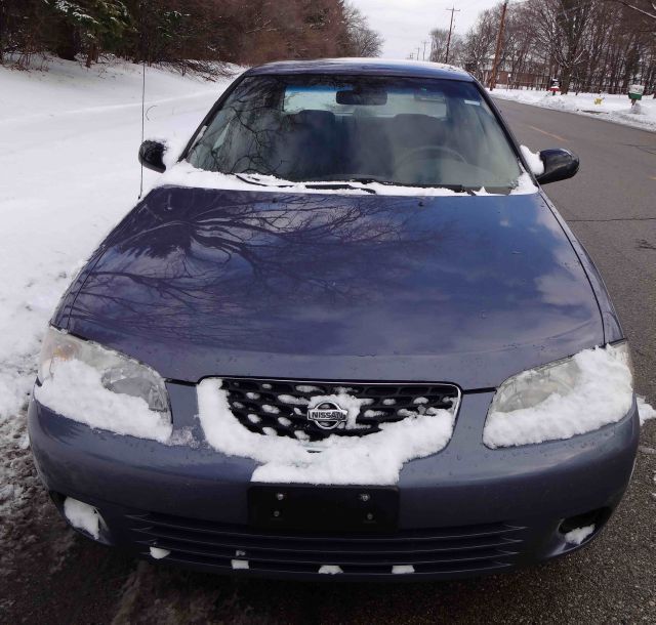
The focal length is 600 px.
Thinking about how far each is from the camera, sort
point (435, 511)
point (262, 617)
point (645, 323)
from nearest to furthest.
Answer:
point (435, 511)
point (262, 617)
point (645, 323)

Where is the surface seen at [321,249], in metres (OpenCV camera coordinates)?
(-0.02, -0.20, 1.92)

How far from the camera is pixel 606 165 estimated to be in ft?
34.2

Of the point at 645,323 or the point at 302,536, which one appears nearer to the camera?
the point at 302,536

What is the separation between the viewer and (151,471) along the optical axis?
1475 millimetres

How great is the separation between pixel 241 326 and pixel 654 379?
2.45m

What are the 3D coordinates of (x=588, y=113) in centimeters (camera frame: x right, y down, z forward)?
(1145, -875, 2619)

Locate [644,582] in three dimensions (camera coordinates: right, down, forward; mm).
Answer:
(971, 830, 1832)

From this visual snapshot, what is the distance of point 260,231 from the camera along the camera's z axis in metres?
2.06

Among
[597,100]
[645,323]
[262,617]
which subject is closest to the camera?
[262,617]

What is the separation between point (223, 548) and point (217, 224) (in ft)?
3.63

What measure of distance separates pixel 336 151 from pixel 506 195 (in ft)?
2.57

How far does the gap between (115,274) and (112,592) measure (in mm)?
953

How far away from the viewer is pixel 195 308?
5.47 feet

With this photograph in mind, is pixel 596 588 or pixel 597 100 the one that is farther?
pixel 597 100

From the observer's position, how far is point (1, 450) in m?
2.33

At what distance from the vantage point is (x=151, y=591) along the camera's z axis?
1765mm

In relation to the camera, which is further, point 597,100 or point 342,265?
point 597,100

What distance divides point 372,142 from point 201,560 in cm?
194

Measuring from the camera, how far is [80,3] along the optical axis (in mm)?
12930

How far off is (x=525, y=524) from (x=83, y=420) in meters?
1.17

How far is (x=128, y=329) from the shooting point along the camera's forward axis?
1.63 m

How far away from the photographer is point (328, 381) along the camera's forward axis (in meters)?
1.48
